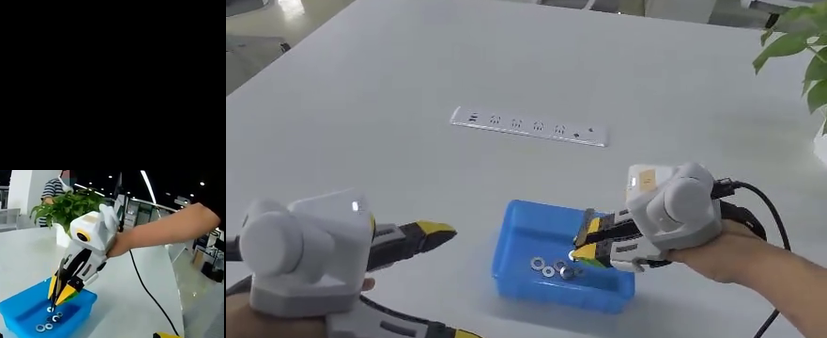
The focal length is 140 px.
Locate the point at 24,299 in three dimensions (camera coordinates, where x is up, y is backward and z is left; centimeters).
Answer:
(-8.9, -22.4, 17.0)

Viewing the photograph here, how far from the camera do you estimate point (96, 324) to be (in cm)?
26.6

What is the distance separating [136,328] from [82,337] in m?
0.131

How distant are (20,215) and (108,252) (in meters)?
3.049

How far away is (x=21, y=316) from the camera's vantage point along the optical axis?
0.211 m

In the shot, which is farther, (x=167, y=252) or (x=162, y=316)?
(x=167, y=252)

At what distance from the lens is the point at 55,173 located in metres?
2.967

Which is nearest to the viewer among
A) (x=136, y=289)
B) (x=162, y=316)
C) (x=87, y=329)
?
(x=87, y=329)

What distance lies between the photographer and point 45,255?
0.559 metres

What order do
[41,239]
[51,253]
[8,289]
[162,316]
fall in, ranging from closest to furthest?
[8,289], [162,316], [51,253], [41,239]

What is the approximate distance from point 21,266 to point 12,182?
3587 millimetres

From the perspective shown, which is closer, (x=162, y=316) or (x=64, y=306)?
(x=64, y=306)

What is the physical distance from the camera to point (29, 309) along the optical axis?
23.5 cm

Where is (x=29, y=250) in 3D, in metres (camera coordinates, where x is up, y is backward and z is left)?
(0.026, -0.568, 0.382)

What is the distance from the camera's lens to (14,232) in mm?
853

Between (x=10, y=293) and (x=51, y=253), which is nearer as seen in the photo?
(x=10, y=293)

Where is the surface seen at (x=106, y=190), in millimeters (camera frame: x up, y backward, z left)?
(2581, -5266, 114)

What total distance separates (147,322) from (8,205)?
3931mm

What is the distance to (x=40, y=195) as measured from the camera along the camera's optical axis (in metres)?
2.756

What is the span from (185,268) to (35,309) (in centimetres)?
488.3

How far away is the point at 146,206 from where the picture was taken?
6156 millimetres

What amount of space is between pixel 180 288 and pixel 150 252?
210.5 centimetres

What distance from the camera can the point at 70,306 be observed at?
0.293 meters
